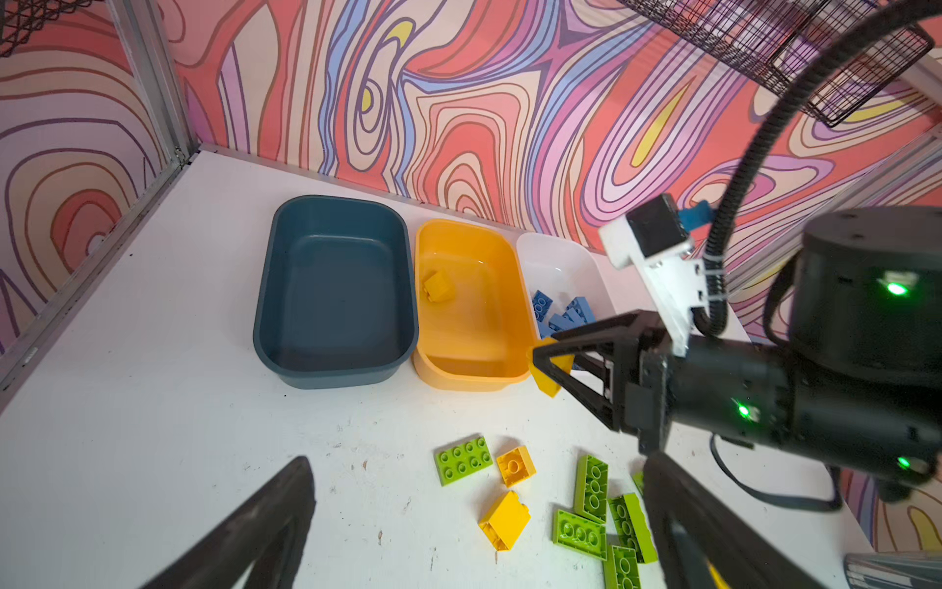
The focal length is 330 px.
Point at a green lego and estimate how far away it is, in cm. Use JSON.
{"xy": [577, 532], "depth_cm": 37.4}
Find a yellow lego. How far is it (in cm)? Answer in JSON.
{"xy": [505, 520], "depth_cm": 33.9}
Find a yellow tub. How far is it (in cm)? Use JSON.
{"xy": [476, 330], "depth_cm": 49.2}
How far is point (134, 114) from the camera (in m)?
0.449
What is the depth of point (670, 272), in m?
0.203
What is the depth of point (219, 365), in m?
0.355
